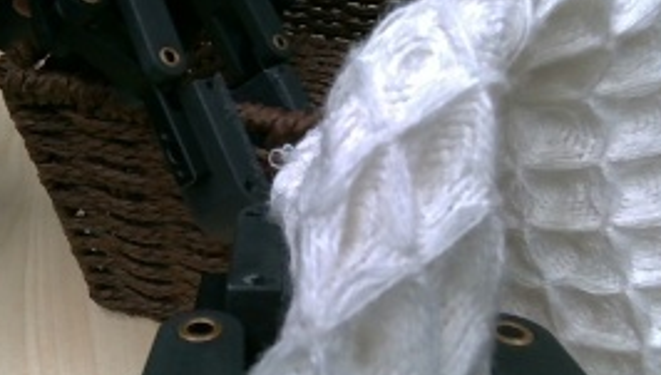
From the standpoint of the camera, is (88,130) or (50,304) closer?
(88,130)

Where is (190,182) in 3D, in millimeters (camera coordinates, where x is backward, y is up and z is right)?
(-133, 1, -36)

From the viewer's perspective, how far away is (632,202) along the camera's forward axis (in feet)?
0.292

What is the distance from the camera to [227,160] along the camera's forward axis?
128 millimetres

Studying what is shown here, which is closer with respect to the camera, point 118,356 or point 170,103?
point 170,103

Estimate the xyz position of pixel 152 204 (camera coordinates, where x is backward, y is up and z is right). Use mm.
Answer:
(-174, -6, -59)

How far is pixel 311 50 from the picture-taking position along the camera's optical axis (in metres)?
0.393

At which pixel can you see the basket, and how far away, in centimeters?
(103, 214), 18.7 centimeters

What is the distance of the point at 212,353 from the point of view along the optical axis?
0.232 feet

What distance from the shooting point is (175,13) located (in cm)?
16.8

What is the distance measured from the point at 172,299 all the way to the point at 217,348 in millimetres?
148

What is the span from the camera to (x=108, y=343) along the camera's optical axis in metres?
0.221

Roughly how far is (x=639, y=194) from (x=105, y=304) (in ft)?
0.687

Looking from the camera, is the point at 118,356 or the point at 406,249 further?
the point at 118,356

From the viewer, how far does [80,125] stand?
158mm

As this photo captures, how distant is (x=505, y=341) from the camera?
0.077 meters

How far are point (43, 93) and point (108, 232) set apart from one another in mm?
63

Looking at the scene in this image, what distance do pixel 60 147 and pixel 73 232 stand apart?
0.045m

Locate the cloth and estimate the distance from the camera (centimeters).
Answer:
(552, 177), 9.0 centimeters
